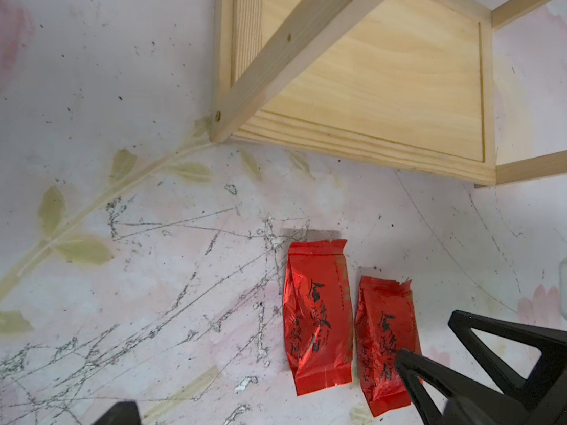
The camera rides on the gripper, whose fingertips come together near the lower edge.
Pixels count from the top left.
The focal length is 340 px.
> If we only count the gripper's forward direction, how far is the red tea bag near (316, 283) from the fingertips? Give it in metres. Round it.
0.15
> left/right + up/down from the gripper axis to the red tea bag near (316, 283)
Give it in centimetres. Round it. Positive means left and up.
-2, -6
